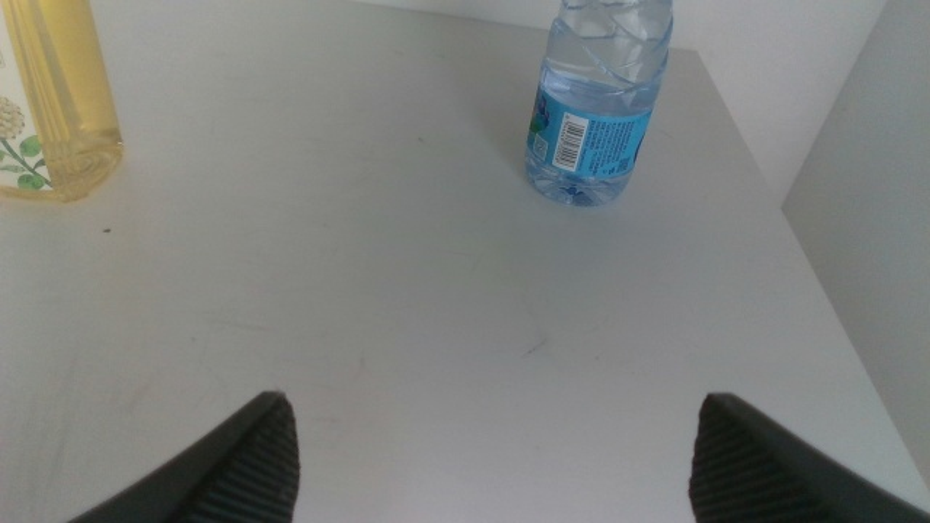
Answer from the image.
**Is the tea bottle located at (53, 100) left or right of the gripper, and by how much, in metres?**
0.203 metres to the left, more or less.

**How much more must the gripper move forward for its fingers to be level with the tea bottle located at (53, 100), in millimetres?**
I'd say 220 millimetres.

